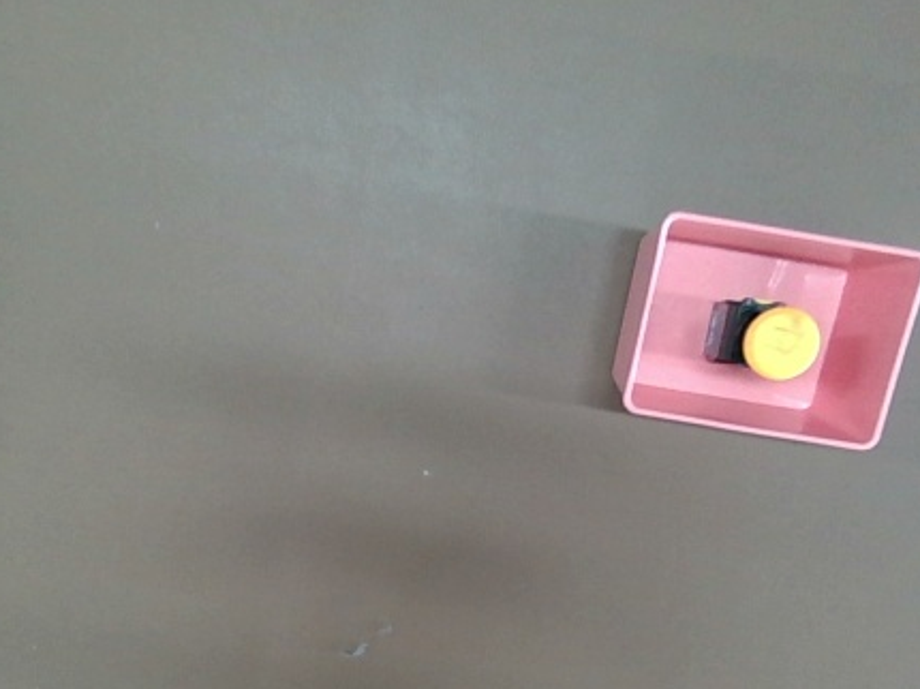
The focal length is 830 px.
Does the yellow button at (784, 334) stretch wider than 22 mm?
Yes.

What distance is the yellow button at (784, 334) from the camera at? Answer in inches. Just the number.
17.1

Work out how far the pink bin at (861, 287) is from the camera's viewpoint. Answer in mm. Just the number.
487

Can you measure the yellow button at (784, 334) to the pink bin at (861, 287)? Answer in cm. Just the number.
9.5

